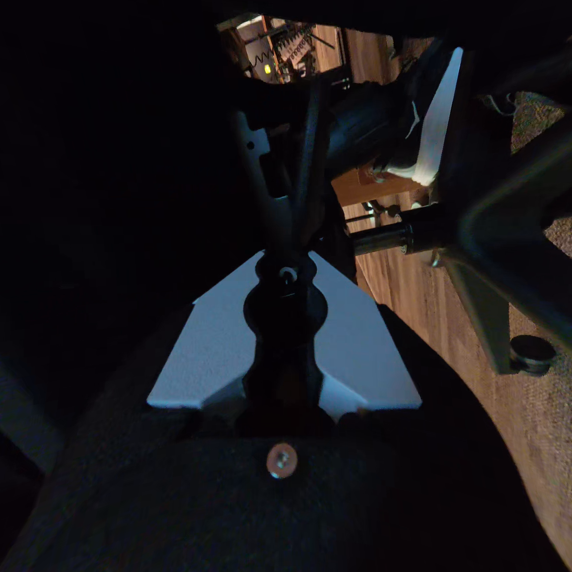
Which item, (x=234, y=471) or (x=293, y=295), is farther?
(x=293, y=295)

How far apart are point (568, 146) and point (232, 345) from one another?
0.246 metres

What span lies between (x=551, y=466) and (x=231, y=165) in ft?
2.614

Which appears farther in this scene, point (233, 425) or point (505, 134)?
point (505, 134)

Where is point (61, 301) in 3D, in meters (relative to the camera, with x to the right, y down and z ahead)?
(-0.105, 0.007, 0.125)

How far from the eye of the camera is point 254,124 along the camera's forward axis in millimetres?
200

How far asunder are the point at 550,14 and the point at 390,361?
0.249 metres

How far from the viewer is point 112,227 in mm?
137

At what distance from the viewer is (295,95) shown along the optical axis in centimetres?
22.6

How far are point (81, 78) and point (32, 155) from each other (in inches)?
1.81

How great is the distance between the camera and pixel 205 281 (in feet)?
0.542

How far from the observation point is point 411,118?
0.255 meters

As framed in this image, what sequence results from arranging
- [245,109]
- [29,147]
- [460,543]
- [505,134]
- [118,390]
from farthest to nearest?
[505,134] > [245,109] > [29,147] > [118,390] > [460,543]

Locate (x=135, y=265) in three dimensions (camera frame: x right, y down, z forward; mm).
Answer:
(-82, -12, 145)

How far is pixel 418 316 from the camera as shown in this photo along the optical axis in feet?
4.148

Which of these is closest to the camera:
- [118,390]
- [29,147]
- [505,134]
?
[118,390]

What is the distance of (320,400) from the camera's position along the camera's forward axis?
0.075 metres

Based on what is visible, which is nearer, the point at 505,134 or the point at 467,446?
the point at 467,446

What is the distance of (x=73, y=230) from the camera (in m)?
0.127

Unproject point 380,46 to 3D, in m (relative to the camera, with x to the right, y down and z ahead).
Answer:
(0.367, -0.923, 0.988)

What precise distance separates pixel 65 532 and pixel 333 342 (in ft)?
0.212

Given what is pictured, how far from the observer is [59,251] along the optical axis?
12.4cm

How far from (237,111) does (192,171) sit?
0.062 meters
